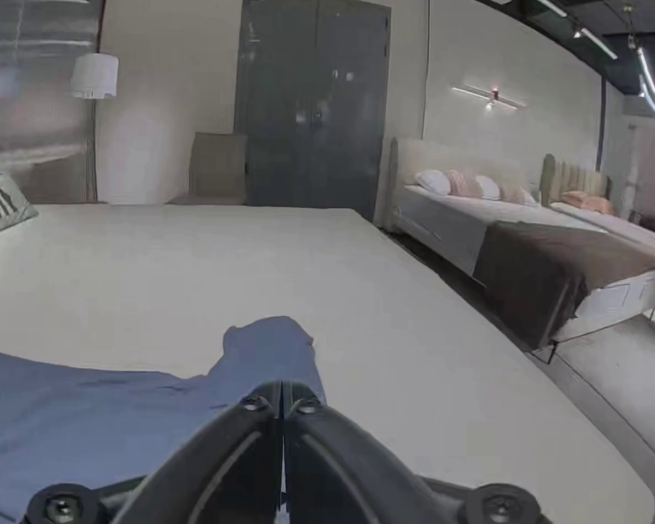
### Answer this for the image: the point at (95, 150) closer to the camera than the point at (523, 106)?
yes

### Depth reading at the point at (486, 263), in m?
~1.72 m

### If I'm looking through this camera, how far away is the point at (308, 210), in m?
~1.38 m

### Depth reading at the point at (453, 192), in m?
~2.63 m

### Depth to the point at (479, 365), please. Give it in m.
~0.47 m

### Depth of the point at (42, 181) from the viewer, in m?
~1.52 m

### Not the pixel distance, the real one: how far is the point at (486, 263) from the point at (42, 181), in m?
~3.00 m

